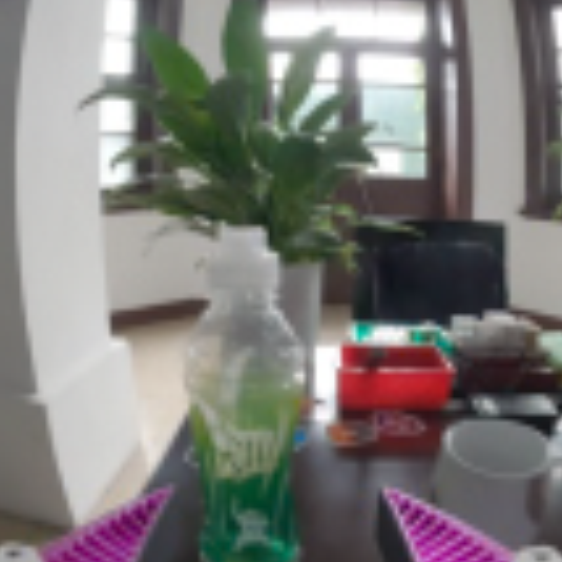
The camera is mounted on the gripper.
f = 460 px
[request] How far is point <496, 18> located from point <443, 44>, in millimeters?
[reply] 615
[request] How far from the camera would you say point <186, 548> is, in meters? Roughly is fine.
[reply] 0.32
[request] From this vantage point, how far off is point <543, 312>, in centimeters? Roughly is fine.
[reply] 356
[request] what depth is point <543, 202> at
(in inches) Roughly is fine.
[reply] 139
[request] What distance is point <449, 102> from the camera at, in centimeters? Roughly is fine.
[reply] 378
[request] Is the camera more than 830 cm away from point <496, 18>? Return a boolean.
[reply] False
